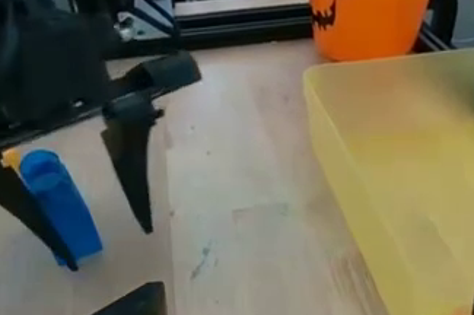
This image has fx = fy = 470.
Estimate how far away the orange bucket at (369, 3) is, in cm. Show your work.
True span: about 11.7 cm
Opposite edges: (311, 9), (425, 9)
Span in the image = 425 - 311 = 114 px
Distance = focal length * true span / span in the image = 470 * 11.7 / 114 = 48.2 cm
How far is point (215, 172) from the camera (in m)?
0.390
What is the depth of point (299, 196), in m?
0.366
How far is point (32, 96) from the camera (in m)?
0.212
